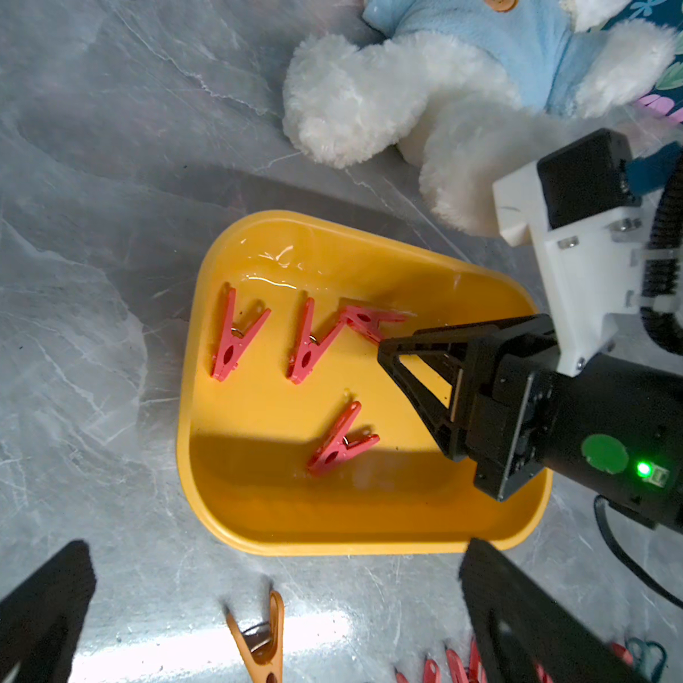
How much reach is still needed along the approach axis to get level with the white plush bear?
24.7 cm
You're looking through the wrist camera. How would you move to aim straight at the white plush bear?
Right 13.3 cm and up 12.4 cm
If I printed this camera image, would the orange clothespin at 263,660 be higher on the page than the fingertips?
No
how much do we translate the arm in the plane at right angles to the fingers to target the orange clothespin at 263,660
Left 1.3 cm and down 17.0 cm
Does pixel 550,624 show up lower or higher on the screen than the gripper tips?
Lower
